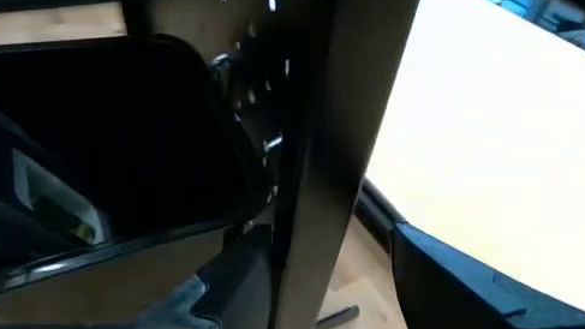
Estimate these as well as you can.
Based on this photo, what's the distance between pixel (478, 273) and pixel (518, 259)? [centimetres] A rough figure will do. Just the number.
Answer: 28
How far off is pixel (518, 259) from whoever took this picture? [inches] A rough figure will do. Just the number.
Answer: 12
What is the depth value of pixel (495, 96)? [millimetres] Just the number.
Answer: 479
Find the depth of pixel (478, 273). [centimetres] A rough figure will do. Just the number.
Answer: 7
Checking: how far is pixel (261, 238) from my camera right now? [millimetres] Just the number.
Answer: 94
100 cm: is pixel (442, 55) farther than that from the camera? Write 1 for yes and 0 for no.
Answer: 0
